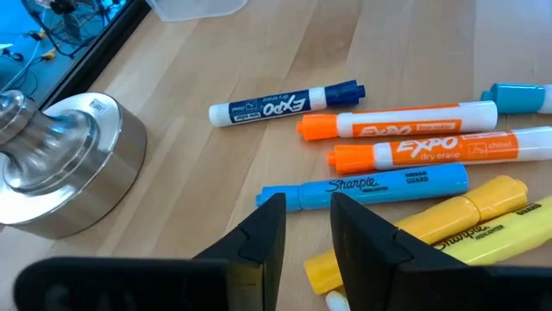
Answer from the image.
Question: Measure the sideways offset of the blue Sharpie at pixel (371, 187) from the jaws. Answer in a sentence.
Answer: With respect to the gripper tips, the lateral displacement of the blue Sharpie at pixel (371, 187) is 4.3 centimeters right.

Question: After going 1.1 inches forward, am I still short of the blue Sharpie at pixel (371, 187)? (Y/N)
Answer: Y

